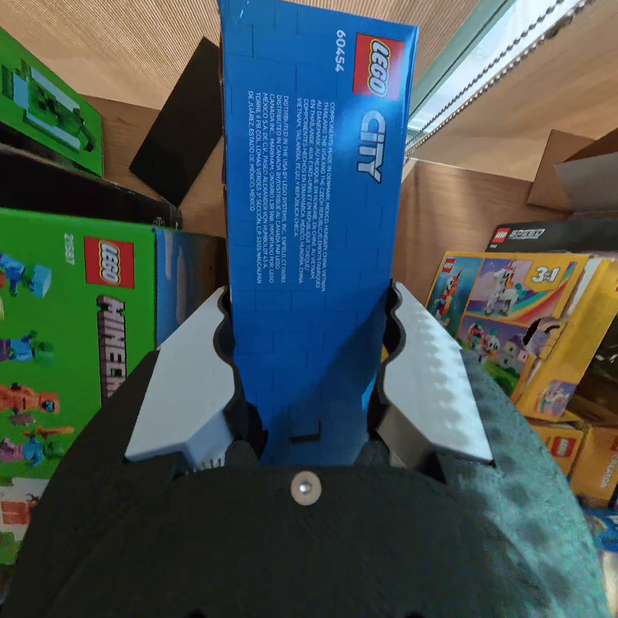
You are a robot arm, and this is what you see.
Need depth of the surface at (289, 193) from the camera. (Unit: inches) Roughly is fine. Tell me briefly.
I'd say 4 inches.

Please tell me whether the surface at (205, 39) or the surface at (417, 452) is farther from the camera. Tell me briefly.
The surface at (205, 39) is the more distant one.

Is the distance from the camera to the surface at (559, 320) smaller than the distance from the camera to the surface at (208, 111)?
Yes.

Depth estimate for the surface at (563, 508), please. (Unit: inches) Roughly is fine. Tell me briefly.
I'd estimate 2 inches.

How far does the camera sit from the surface at (275, 14) in inches? Roughly is fine. Tell me briefly.
4 inches from the camera.

So how far is the surface at (417, 452) from the surface at (289, 193) in inches? Roughly is fine. Tell me briefly.
Just about 4 inches.

